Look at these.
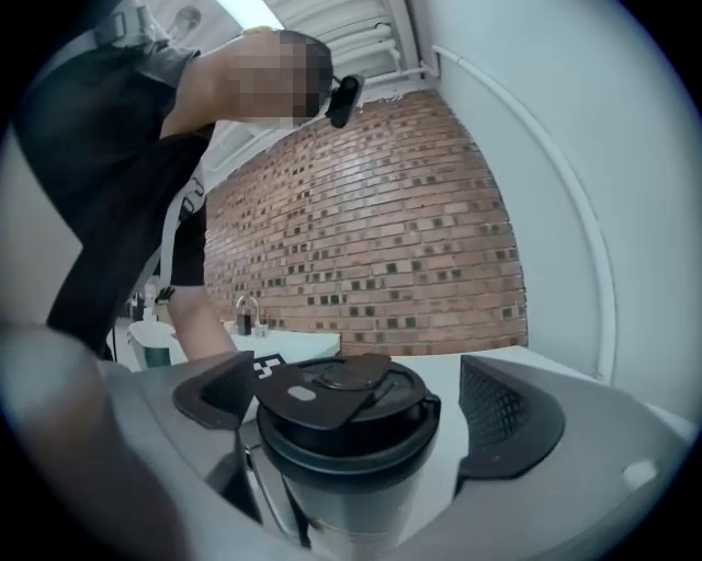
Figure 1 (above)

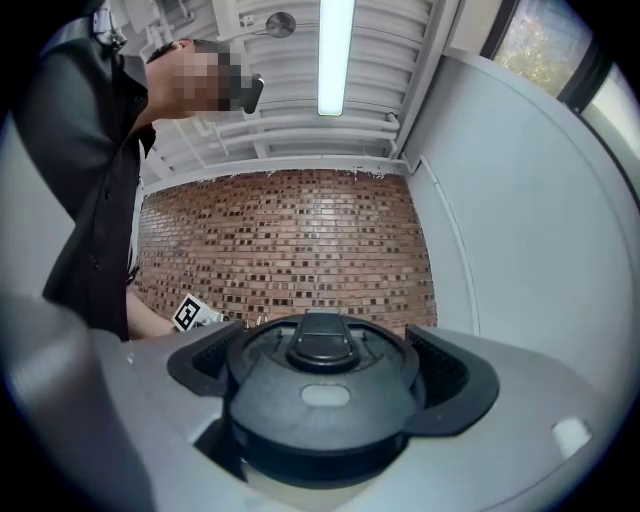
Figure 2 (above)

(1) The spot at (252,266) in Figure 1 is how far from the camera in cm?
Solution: The depth is 103.6 centimeters.
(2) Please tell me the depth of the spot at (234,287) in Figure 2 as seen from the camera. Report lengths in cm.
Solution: It's roughly 109.1 centimeters from the lens.
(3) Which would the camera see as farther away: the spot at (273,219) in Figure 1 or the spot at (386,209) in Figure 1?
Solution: Looks like the spot at (273,219) in Figure 1.
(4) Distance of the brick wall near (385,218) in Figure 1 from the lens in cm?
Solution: 75.6 centimeters or so.
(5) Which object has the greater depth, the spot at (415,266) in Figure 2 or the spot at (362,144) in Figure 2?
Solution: My answer is the spot at (362,144) in Figure 2.
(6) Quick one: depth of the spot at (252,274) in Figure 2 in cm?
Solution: Its depth is about 113.0 centimeters.
